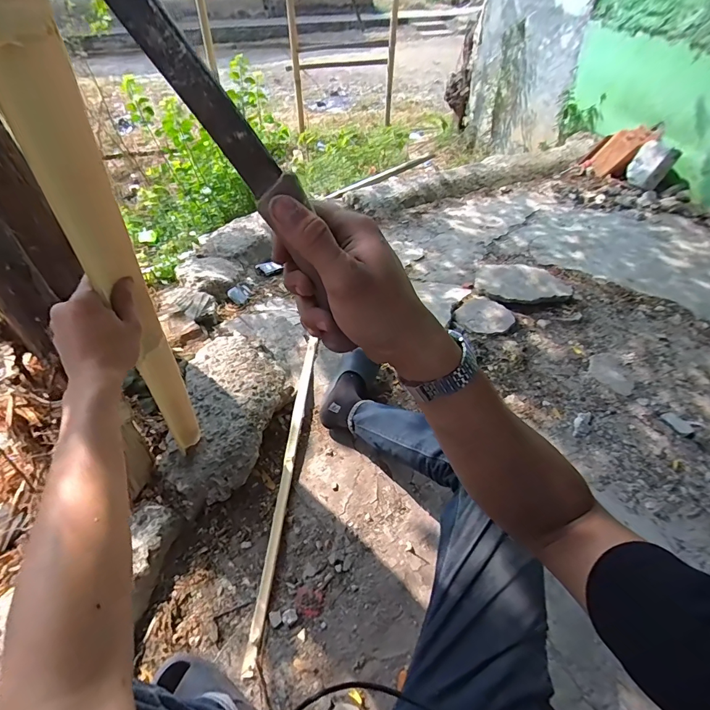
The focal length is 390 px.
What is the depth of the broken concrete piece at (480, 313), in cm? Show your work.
Endpoints: (458, 307), (510, 329)
Real size ≈ 20.7 cm
Size in pixels = √((510 − 458)² + (329 − 307)²) = 56 px
Distance from the camera = focal length × real size ÷ size in pixels = 390 × 20.7 ÷ 56 = 144.2 cm
